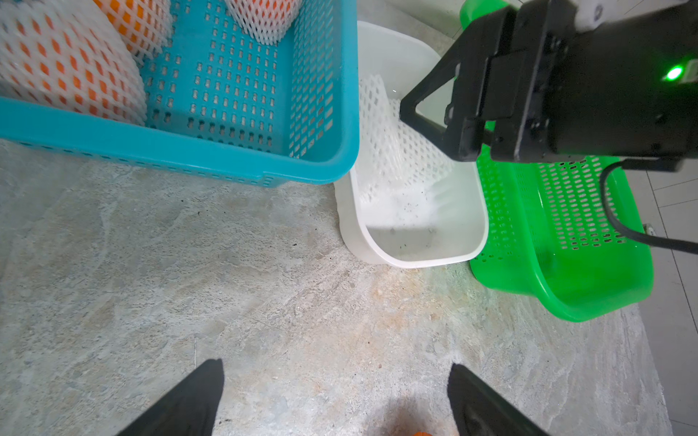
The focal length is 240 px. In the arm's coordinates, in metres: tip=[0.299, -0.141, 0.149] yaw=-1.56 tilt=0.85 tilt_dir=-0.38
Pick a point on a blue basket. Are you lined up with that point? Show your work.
Blue basket: pixel (253, 109)
Spot straight below the gripper: (277, 335)
Gap right in the picture ≈ -0.042 m
Gap up in the picture ≈ 0.205 m
Picture right, in the arm's axes = (cos(yaw), sin(yaw)) = (cos(-1.56), sin(-1.56)) = (0.011, -1.000)
Picture up, in the arm's axes = (-sin(yaw), cos(yaw)) = (1.000, 0.011)
Move = gap right × picture right + gap up × picture up = -0.042 × (0.011, -1.000) + 0.205 × (1.000, 0.011) = (0.205, 0.044) m
Target = tip + move = (0.299, -0.141) + (0.205, 0.044) = (0.504, -0.097) m
Distance to move = √(0.205² + 0.044²) = 0.210 m
Lined up (within 0.02 m)? 0.210 ≥ 0.02, so no
